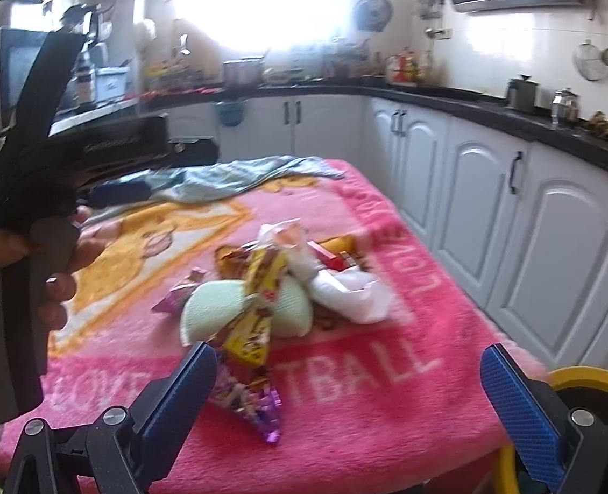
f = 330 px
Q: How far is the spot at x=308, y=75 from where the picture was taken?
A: About 207.9 cm from the camera.
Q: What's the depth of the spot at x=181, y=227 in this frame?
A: The depth is 54.7 cm.
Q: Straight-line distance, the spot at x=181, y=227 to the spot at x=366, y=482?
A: About 48.1 cm, straight-line.
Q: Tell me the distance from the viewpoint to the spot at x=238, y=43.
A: Maybe 190.7 cm.
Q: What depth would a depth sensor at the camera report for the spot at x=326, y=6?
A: It's about 189.5 cm away.
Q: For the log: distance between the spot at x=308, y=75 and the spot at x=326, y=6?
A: They're about 56.9 cm apart.
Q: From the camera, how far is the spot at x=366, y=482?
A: Around 19.2 cm.
